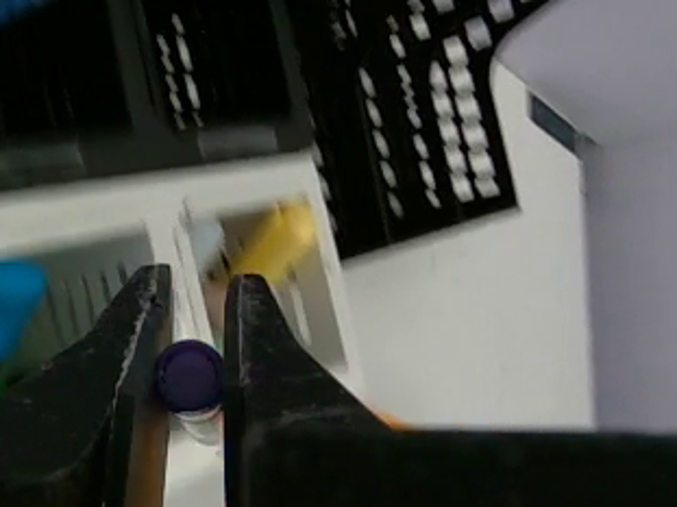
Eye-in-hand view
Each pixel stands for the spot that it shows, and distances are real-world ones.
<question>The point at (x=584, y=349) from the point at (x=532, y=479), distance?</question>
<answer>about 868 mm</answer>
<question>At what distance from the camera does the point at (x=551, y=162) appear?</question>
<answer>about 881 mm</answer>
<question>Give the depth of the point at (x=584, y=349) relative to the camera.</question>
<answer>about 868 mm</answer>
